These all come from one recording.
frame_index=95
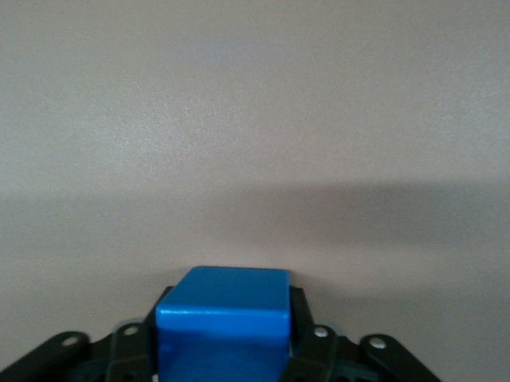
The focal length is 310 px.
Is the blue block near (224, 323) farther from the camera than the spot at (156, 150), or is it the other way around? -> the spot at (156, 150)
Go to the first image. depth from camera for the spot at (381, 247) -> 14.9cm
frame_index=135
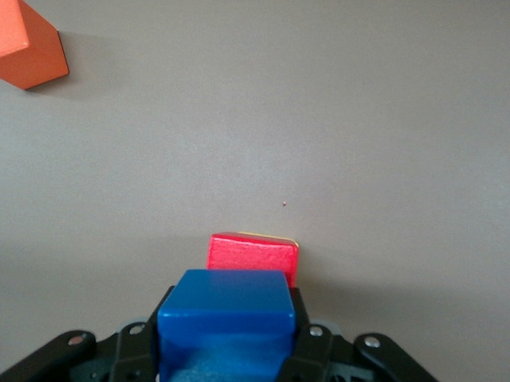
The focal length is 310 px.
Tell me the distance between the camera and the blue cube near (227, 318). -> 11.7cm
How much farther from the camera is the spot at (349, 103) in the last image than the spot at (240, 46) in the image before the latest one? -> 12.5cm
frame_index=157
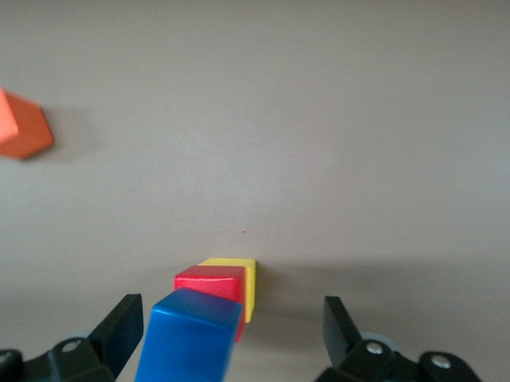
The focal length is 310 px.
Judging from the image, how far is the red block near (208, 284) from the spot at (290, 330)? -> 13.6cm
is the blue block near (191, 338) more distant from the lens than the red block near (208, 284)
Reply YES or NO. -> NO
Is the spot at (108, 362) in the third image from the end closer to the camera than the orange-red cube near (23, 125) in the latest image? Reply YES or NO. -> YES
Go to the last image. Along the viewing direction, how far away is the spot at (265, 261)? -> 32.3cm
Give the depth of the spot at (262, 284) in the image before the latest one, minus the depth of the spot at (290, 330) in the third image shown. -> -17.4cm
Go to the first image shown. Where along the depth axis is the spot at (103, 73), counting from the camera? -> 15.5cm
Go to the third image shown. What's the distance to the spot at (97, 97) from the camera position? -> 35.3cm
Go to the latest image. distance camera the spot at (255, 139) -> 33.2cm
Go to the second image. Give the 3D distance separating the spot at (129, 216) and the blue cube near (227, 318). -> 19.4cm
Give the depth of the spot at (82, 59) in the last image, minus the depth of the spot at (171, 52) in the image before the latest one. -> 6.7cm
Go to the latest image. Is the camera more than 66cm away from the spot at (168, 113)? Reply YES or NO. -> NO
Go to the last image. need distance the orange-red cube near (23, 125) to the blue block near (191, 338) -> 28.8cm
